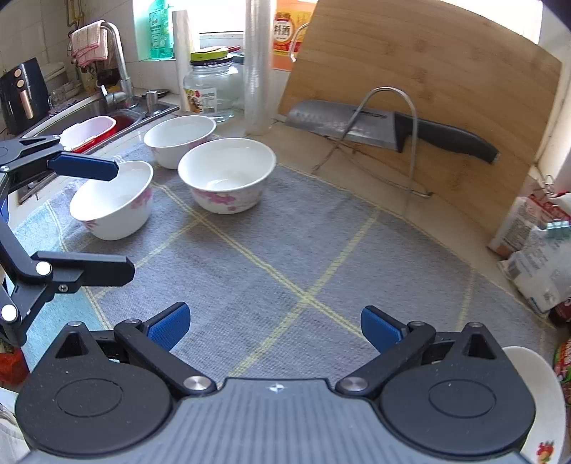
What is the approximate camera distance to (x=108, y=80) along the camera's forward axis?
70.9 cm

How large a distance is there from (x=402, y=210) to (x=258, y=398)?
32.6 cm

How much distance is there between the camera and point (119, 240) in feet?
0.892

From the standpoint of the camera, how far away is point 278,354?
0.659ft

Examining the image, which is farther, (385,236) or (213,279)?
(385,236)

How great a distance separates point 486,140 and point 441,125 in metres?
0.058

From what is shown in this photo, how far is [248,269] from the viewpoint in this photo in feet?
0.834

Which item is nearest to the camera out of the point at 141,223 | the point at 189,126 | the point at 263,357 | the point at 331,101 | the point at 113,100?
the point at 263,357

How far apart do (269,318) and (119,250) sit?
0.608ft

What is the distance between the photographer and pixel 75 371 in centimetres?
4.6

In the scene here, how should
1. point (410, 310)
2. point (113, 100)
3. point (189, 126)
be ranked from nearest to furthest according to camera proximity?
point (410, 310) → point (189, 126) → point (113, 100)

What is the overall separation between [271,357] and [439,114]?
0.307m

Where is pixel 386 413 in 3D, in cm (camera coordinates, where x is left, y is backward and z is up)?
(-2.2, -4.1, -3.3)

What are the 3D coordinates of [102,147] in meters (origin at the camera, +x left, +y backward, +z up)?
(0.356, -0.434, 0.198)

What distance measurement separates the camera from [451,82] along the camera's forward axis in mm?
211

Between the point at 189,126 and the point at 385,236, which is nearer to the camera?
the point at 385,236

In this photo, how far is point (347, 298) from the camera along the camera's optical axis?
0.774ft

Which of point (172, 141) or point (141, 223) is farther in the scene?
point (172, 141)

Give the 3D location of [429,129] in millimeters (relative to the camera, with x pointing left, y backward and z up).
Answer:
(-166, -233, 124)

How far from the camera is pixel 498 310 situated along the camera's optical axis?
0.720 ft

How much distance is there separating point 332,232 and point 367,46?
25.2 cm

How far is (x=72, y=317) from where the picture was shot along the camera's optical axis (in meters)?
0.204

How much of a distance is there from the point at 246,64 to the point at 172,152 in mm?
194
